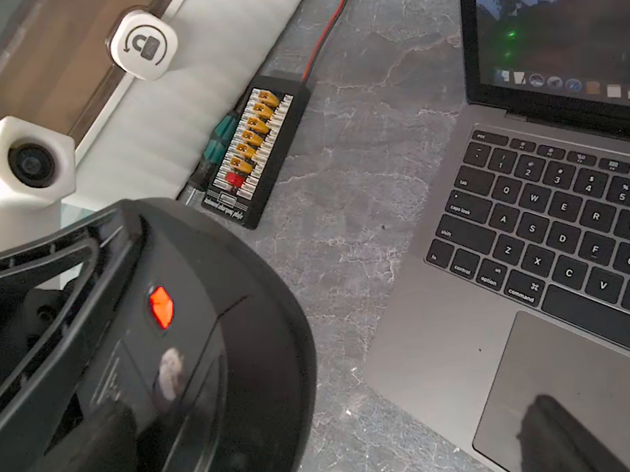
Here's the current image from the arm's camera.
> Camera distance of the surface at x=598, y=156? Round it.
29cm or so.
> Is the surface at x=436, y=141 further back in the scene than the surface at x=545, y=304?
yes
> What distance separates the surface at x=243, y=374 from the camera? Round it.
Close to 9cm.
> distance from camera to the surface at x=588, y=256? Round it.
28cm from the camera.
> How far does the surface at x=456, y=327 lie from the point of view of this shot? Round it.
That's 32cm.
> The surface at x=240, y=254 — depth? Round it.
It's 11cm away.
